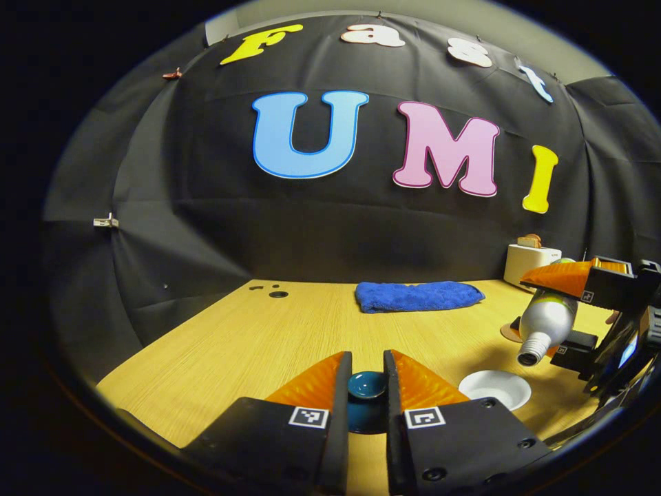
Q: Give me the depth of pixel (x=278, y=252). (Unit: mm)
A: 673
Q: Pixel (x=234, y=157) — depth in mm?
A: 561
Q: distance camera pixel (x=288, y=389)
(Unit: mm)
A: 83
Q: If I'm looking through this camera, how far away is pixel (x=299, y=99) in mm?
A: 511
Q: What depth does the camera see pixel (x=343, y=153) at in mm?
A: 561
Q: Quick one: depth of pixel (x=318, y=211) in mm?
A: 625
